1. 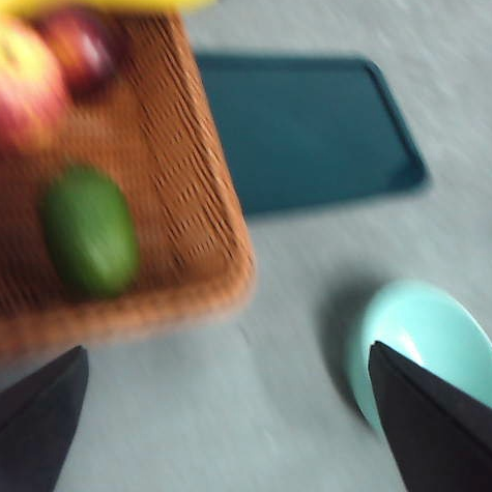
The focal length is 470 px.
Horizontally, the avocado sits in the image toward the left.
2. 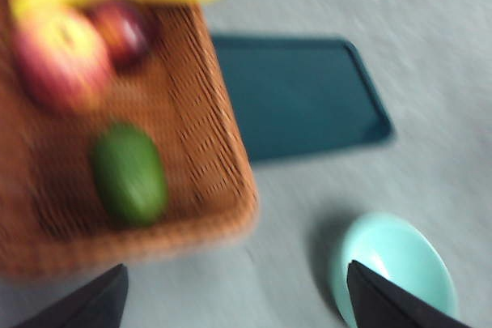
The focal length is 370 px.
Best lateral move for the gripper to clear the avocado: right.
